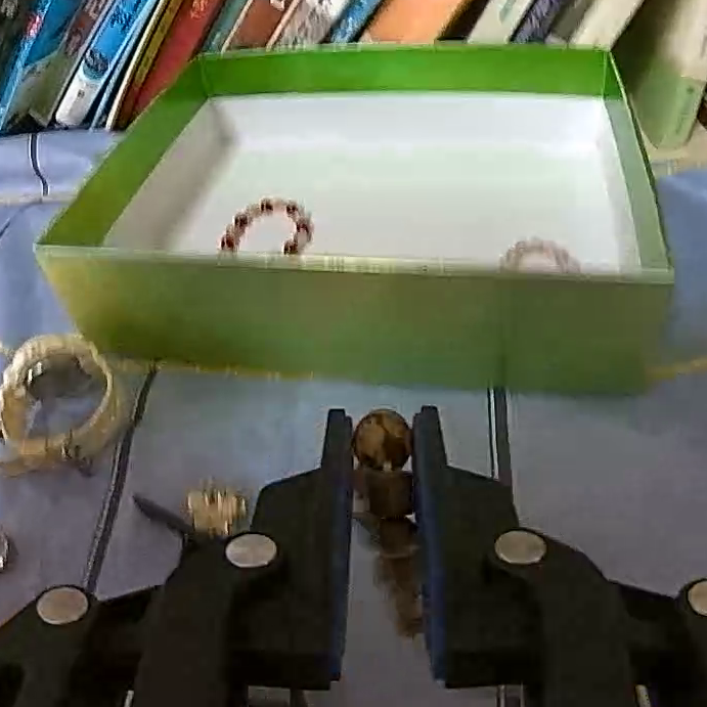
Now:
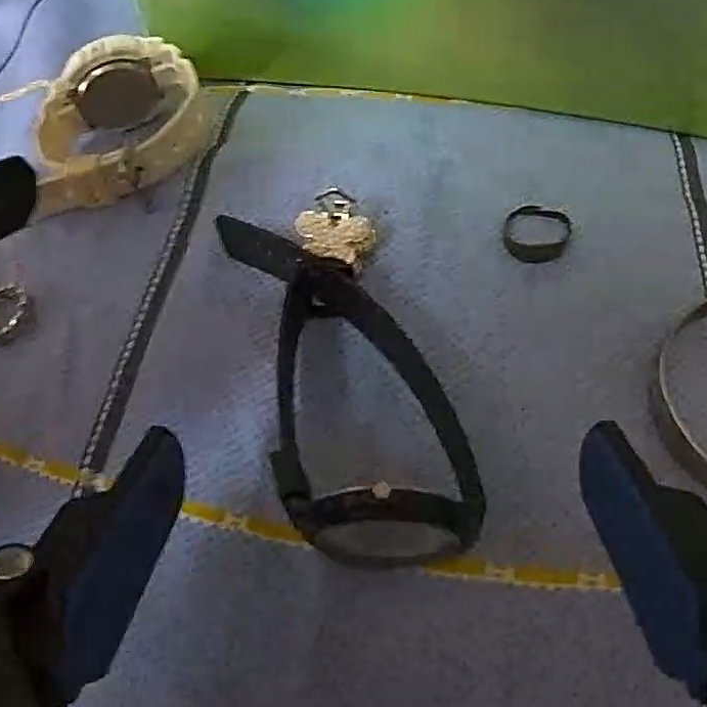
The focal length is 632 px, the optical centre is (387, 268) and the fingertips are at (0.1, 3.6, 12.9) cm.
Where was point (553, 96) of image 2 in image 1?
[388, 370]
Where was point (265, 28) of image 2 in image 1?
[161, 327]
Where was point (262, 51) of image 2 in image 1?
[164, 342]
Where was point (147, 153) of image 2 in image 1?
[82, 438]
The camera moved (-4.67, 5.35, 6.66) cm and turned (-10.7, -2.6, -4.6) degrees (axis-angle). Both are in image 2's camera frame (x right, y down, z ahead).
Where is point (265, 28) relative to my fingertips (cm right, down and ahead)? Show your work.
Match in image 1: (161, 327)
Lens distortion: too large to triangulate
Depth by eye ≈ 21.4 cm
Right of the camera ≈ -4.4 cm
Down from the camera ≈ -8.7 cm
From the fingertips = (right, down, depth) - fingertips = (-4.4, -8.7, 21.4) - (0.1, 3.6, 12.9) = (-4.5, -12.3, 8.5) cm
Between the fingers? no
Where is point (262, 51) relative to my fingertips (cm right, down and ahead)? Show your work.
Match in image 1: (164, 342)
Lens distortion: too large to triangulate
Depth by eye ≈ 22.3 cm
Right of the camera ≈ -4.7 cm
Down from the camera ≈ -8.1 cm
From the fingertips = (right, down, depth) - fingertips = (-4.7, -8.1, 22.3) - (0.1, 3.6, 12.9) = (-4.8, -11.7, 9.4) cm
Between the fingers? no
